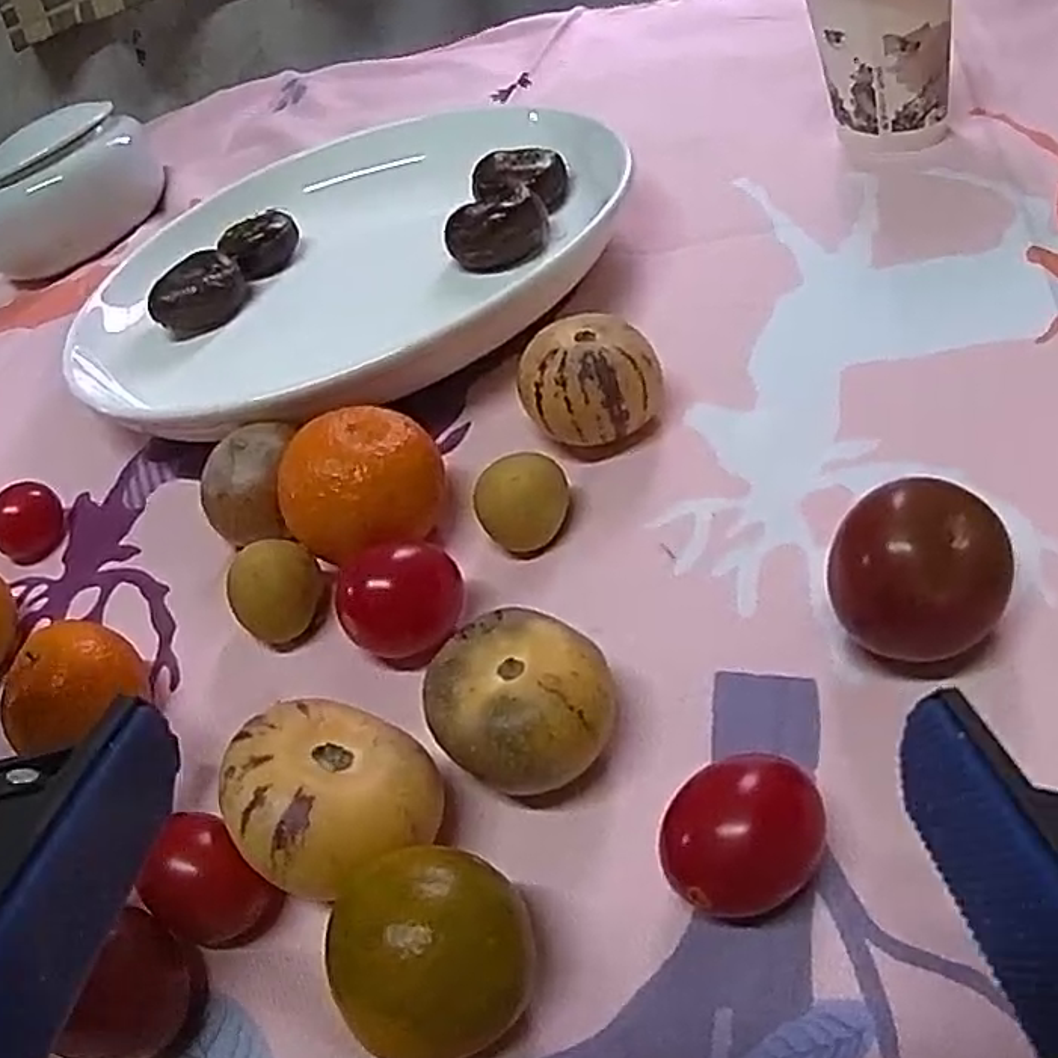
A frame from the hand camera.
- If the camera can't move and both are equally far away, which of the dark red tomato at (744, 826) or the paper cup would need a more wide-angle setting to fill the picture?
a. the paper cup
b. the dark red tomato
- a
- To find the dark red tomato at (744, 826) in a copy of this photo flipped top-to-bottom, should you look on the left or right?
a. left
b. right
- b
- To photograph it on a seamless paper sweep, which of the dark red tomato at (744, 826) or the paper cup would need the longer sheet?
a. the dark red tomato
b. the paper cup
- b
- Which direction, right or left in the image, do you nudge the paper cup to move it nearer the striped yellow fruit at (593, 382)?
a. right
b. left
- b
- The dark red tomato at (744, 826) would linger in the frame longest under a pan in which direction, right or left?
a. left
b. right
- b
- A vertical partition drawn in the image halfway between the striped yellow fruit at (593, 382) and the paper cup splits the picture in two. Which part holds the paper cup: right or left?
a. left
b. right
- b
